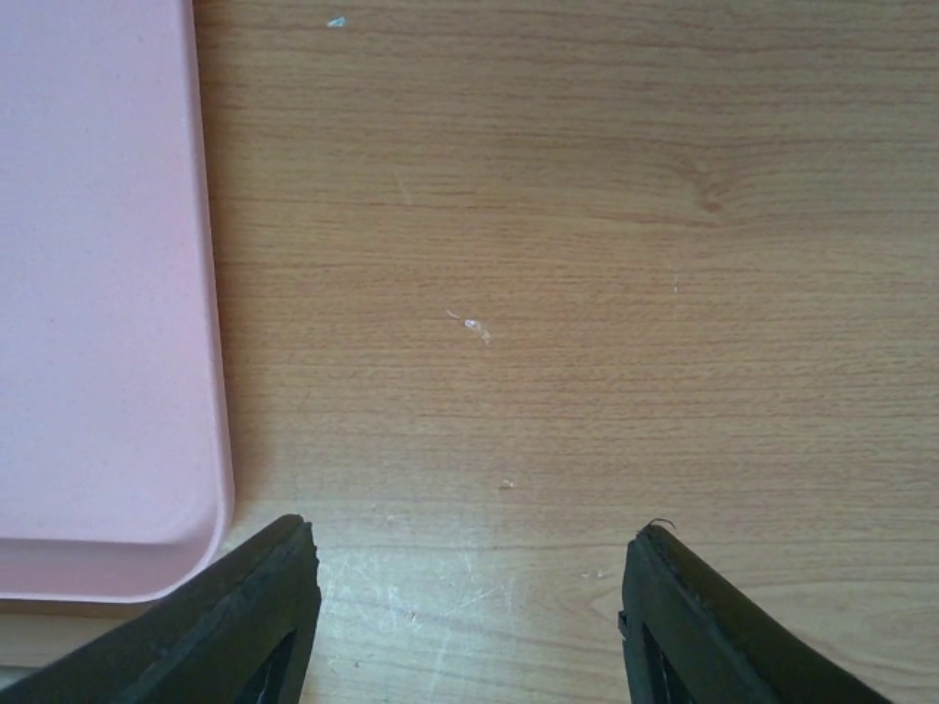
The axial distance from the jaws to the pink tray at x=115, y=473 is 6.4 centimeters.
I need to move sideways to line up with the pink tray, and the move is 10.8 centimeters to the left.
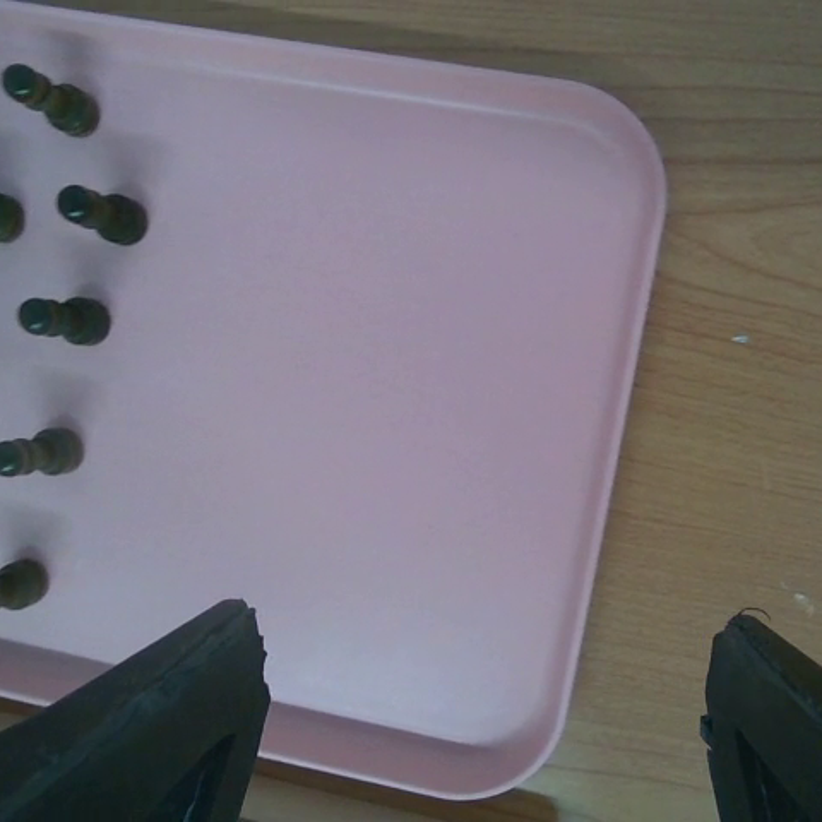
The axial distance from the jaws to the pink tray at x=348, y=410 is 12.3 centimeters.
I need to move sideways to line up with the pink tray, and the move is 4.7 centimeters to the left.
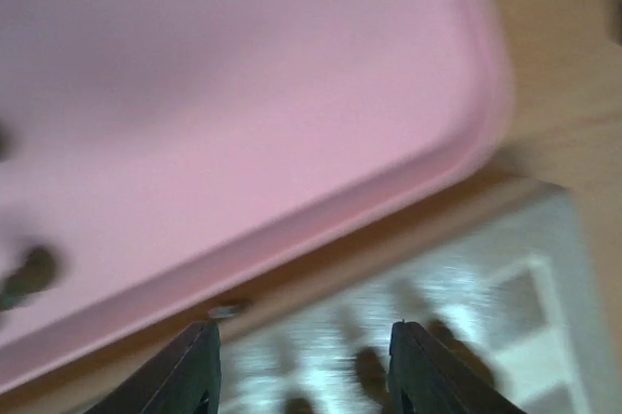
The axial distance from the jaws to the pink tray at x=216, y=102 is 8.2 centimeters.
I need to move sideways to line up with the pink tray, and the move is 3.3 centimeters to the left.
